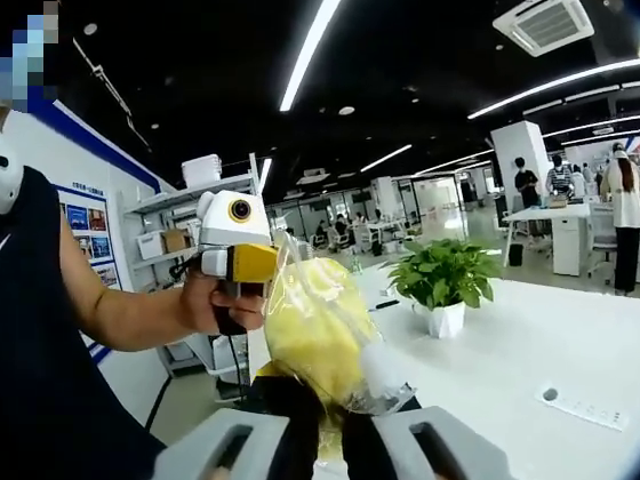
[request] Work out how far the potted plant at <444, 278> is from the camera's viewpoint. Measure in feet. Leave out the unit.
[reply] 2.1
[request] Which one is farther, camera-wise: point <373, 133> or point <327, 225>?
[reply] point <327, 225>
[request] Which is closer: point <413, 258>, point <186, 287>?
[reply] point <186, 287>
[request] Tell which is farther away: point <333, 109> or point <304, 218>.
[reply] point <304, 218>
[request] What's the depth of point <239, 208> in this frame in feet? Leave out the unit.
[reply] 0.8
